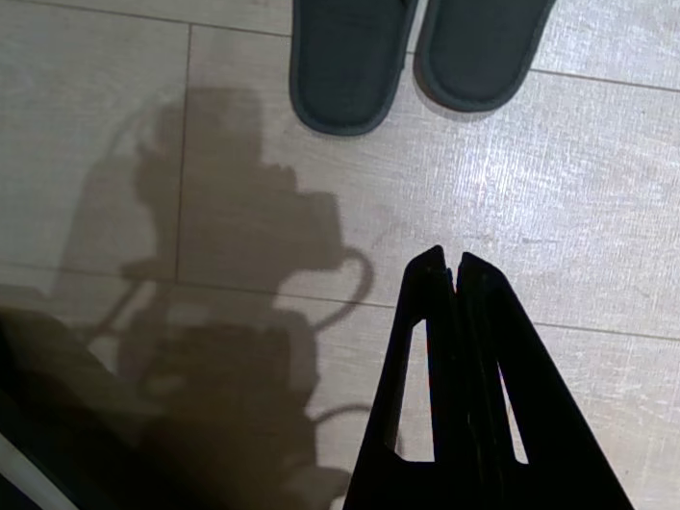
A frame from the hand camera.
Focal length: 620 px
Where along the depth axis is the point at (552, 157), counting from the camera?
0.473 m
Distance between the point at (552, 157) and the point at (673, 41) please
0.124 m
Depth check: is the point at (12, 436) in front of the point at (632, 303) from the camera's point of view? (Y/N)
Y
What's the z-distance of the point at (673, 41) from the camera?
0.453 m
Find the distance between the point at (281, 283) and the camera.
0.504 m
